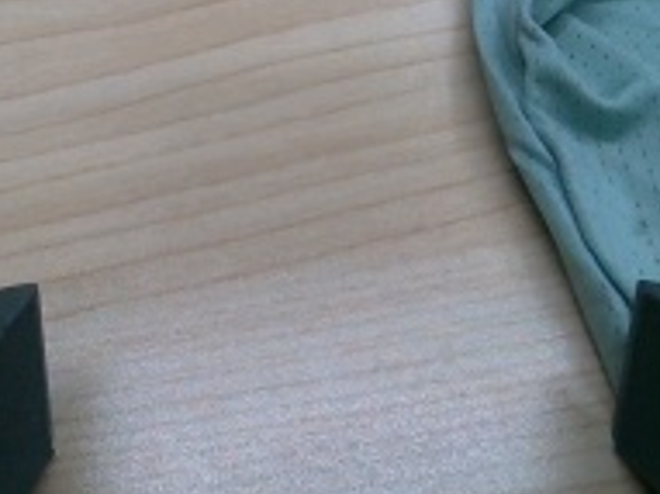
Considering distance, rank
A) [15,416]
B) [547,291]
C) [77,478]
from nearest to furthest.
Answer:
[15,416]
[77,478]
[547,291]

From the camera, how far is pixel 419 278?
0.382ft

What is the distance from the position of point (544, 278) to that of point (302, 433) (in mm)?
45

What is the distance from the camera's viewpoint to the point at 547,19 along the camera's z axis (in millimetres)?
139

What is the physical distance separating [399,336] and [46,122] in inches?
2.76

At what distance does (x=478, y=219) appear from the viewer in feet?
0.402

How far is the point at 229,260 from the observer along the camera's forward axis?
115mm

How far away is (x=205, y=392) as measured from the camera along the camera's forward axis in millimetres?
104

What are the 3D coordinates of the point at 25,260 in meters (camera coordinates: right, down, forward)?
(-0.047, 0.002, 0.112)

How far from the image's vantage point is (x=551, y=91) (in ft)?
0.431

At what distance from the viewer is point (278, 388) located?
10.5 cm

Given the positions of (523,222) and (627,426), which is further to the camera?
(523,222)

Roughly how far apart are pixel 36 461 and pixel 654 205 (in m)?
0.100

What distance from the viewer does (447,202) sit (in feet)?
0.407

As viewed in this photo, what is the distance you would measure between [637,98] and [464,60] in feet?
0.097

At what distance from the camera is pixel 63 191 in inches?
4.69

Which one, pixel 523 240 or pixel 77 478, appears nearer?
pixel 77 478

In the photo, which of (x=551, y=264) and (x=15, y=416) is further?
(x=551, y=264)

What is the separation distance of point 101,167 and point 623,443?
8.9 centimetres

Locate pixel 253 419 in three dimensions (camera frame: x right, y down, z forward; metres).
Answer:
(-0.011, 0.024, 0.103)

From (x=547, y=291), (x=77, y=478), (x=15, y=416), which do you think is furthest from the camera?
(x=547, y=291)

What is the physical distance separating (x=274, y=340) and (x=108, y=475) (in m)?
0.030

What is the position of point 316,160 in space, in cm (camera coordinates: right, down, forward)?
(-0.3, -1.4, 12.6)
